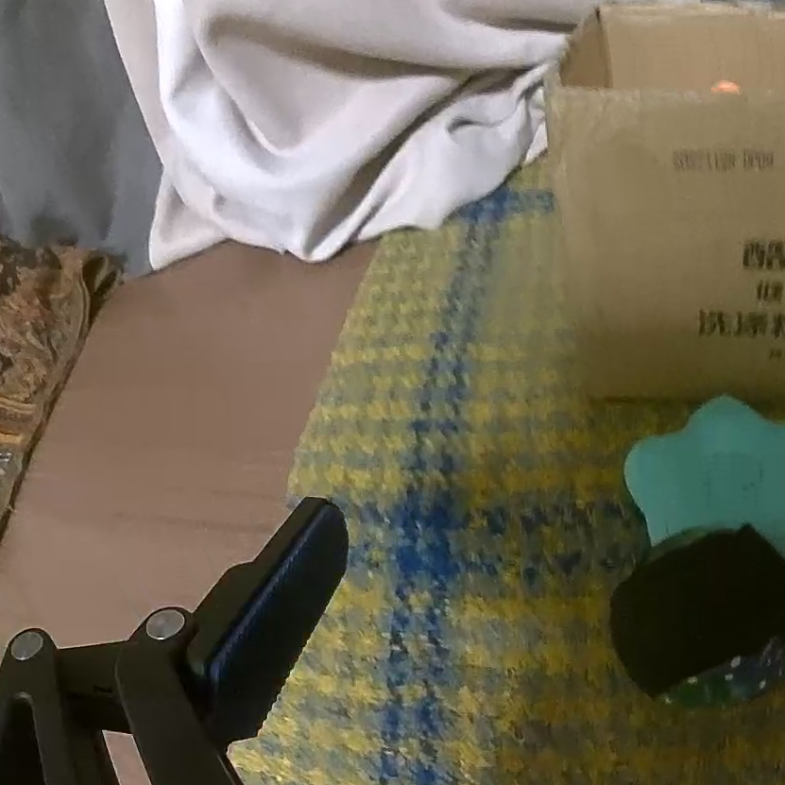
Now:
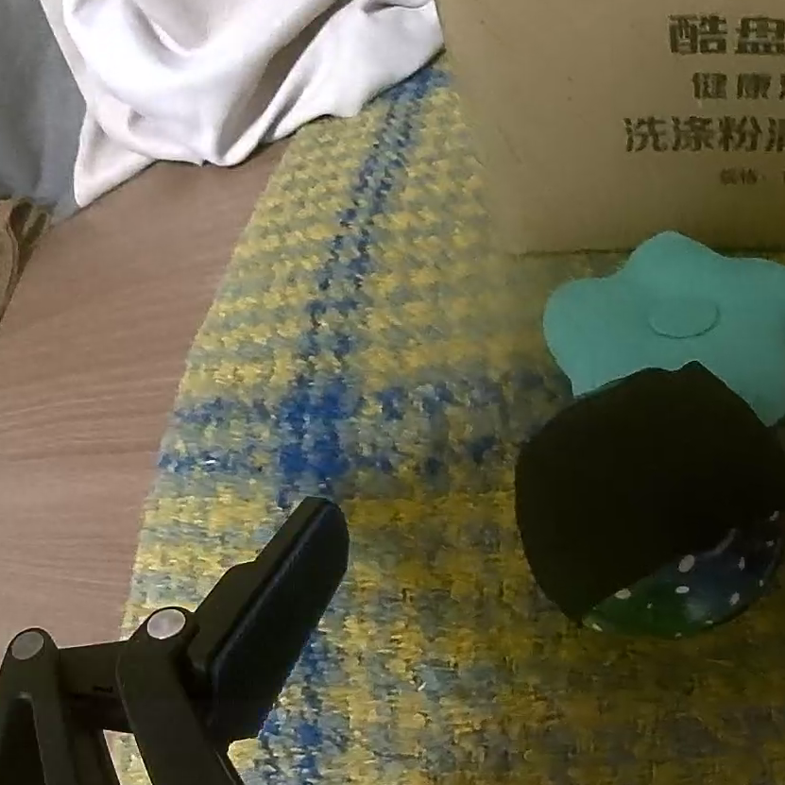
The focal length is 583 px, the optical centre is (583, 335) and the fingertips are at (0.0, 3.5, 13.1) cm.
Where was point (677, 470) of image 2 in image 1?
[733, 601]
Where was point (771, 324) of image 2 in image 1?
out of view
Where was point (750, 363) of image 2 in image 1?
[782, 510]
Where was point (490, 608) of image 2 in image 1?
[578, 684]
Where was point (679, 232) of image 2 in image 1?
[734, 397]
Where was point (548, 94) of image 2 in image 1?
[642, 287]
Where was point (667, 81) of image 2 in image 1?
[737, 286]
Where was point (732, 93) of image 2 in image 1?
out of view
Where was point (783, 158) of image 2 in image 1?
out of view
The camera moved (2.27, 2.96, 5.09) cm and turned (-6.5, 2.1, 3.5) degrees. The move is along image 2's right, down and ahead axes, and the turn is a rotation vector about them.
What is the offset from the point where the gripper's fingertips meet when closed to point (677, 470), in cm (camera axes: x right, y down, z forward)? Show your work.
Match in image 1: (733, 601)
Lens distortion: too large to triangulate
Depth: about 10.4 cm
Right of the camera = (x - centre x) * depth / focal length = (677 - 583) * 10.4 / 583 = 1.7 cm
Down from the camera = (y - centre y) * depth / focal length = (470 - 335) * 10.4 / 583 = 2.4 cm
Offset = (right, down, depth) - fingertips = (1.7, 2.4, 10.4) - (0.0, 3.5, 13.1) = (1.7, -1.1, -2.7) cm
Would the fingertips close on that exact spot? maybe
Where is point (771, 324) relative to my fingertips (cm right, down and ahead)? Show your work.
Match in image 1: out of view, so can't triangulate
Depth: about 16.5 cm
Right of the camera: about 5.5 cm
Down from the camera: about -0.3 cm
Offset = (right, down, depth) - fingertips = (5.5, -0.3, 16.5) - (0.0, 3.5, 13.1) = (5.5, -3.8, 3.4) cm
Would the fingertips close on that exact spot? no
